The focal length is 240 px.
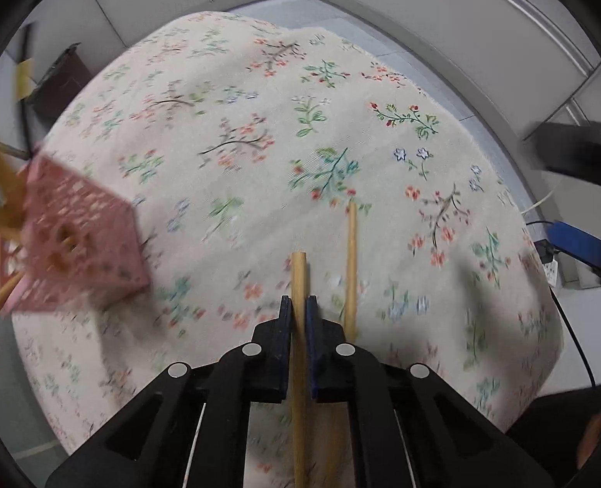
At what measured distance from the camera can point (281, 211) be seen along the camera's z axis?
0.471 feet

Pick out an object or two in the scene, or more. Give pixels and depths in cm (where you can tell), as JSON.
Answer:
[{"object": "floral tablecloth", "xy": [230, 120], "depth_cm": 16.1}, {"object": "pink perforated holder", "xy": [80, 244]}]

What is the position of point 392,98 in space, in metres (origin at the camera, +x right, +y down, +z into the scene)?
(0.074, -0.118, 0.156)

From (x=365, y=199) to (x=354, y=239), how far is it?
2.7 cm

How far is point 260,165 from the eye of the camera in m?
0.151

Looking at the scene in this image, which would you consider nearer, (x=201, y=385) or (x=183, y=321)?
(x=201, y=385)

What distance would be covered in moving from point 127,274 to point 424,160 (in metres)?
0.214

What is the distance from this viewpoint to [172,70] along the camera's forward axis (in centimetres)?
17.2

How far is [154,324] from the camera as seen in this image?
0.441 ft

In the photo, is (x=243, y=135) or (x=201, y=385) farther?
(x=243, y=135)

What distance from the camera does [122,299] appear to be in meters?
0.139

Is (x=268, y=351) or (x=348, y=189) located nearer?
(x=268, y=351)

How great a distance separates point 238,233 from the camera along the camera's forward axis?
0.466 ft

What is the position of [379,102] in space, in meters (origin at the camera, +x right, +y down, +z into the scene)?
(0.062, -0.111, 0.156)

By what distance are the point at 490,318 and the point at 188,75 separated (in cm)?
32.6

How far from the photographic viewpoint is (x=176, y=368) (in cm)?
6.2

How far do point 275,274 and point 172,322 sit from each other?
0.077 meters

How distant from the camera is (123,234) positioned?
0.129 metres
